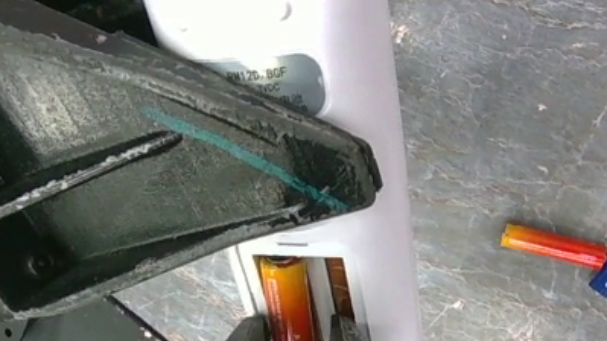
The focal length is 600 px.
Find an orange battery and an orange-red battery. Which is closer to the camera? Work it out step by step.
Orange battery: pixel (587, 254), depth ≈ 25.0 cm
Orange-red battery: pixel (283, 274), depth ≈ 13.3 cm
Comparison: 13.3 < 25.0
Answer: orange-red battery
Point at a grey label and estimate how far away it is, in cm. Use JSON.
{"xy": [291, 79], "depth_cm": 10.3}
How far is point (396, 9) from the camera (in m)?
0.265
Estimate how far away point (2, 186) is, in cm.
12.3
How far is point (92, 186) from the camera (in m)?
0.120
